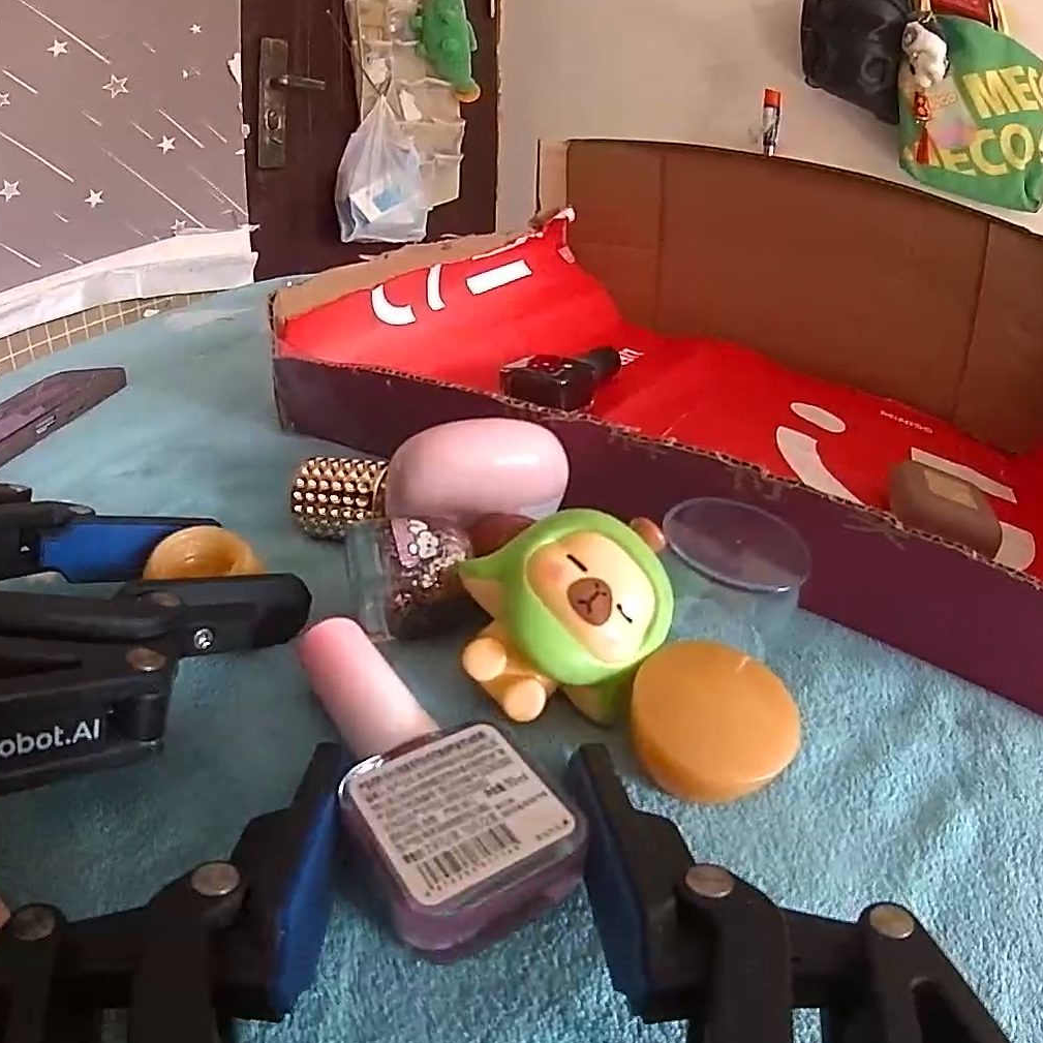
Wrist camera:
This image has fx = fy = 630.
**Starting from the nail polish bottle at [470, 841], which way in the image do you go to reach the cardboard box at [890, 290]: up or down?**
up

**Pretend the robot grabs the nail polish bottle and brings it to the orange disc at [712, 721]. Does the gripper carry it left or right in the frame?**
right

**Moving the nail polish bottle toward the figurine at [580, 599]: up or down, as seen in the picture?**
up

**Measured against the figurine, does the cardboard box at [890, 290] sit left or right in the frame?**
right

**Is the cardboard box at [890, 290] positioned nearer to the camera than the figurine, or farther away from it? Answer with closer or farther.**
farther

